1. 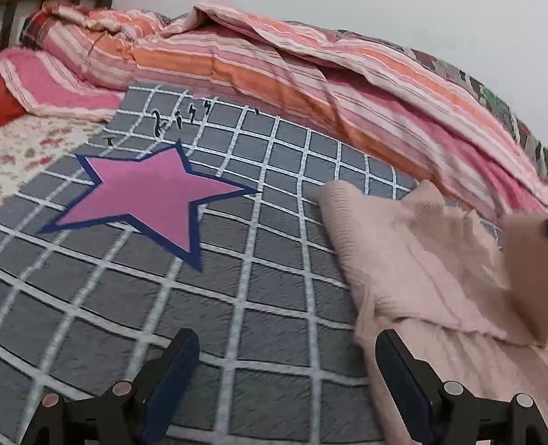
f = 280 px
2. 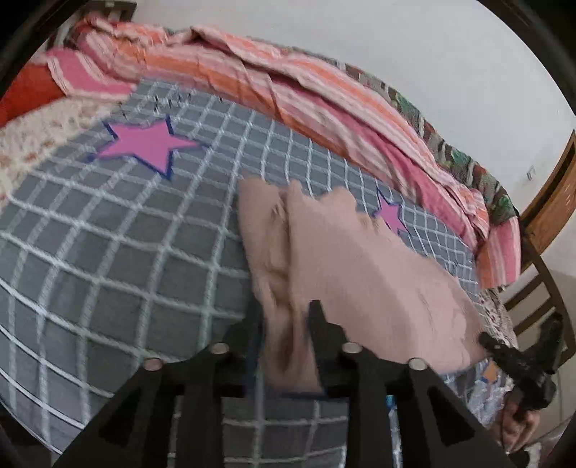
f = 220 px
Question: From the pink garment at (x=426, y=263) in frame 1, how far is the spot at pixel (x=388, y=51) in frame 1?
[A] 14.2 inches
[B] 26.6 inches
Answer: A

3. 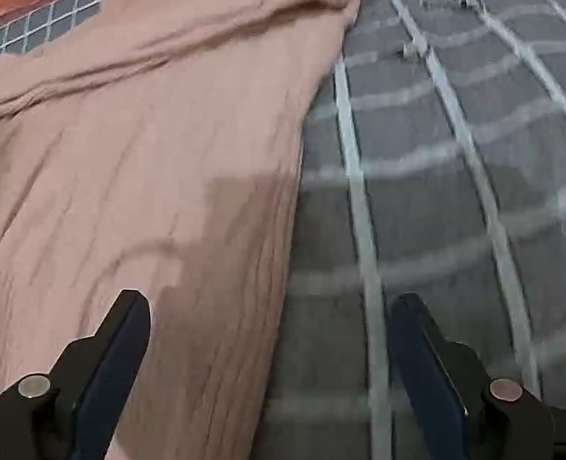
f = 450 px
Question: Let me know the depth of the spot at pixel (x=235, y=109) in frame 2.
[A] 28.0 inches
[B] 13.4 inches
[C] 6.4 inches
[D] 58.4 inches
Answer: B

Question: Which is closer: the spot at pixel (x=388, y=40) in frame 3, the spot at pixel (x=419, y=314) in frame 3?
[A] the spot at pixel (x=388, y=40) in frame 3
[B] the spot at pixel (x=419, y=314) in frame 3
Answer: B

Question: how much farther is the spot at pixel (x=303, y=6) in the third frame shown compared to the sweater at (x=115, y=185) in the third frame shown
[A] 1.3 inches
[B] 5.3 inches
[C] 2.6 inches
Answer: C

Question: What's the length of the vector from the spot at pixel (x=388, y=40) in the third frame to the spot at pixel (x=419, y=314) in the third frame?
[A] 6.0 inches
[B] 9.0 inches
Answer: A

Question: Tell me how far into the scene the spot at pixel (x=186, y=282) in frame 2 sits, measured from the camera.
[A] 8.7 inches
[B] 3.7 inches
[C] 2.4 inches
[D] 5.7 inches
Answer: D

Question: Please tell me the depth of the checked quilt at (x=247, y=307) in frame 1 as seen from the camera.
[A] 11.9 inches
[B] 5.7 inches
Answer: B

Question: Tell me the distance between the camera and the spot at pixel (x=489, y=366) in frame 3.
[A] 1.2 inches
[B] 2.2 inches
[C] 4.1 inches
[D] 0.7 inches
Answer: C

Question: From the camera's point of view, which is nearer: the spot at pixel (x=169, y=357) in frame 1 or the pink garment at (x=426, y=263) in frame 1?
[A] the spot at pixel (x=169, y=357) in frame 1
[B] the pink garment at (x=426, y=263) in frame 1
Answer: A

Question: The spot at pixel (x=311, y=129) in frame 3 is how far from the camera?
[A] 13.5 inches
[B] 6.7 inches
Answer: B

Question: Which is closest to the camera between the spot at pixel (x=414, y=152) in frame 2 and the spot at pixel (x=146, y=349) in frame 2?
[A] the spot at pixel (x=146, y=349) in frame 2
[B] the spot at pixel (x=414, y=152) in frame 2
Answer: A

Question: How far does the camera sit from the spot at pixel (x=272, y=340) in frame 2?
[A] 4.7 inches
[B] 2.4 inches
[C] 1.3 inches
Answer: A

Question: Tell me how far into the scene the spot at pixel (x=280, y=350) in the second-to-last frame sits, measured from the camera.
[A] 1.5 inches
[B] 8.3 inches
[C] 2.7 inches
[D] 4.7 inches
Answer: D

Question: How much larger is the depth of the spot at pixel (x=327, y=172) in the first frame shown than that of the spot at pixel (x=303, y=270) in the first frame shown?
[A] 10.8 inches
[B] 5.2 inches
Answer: B

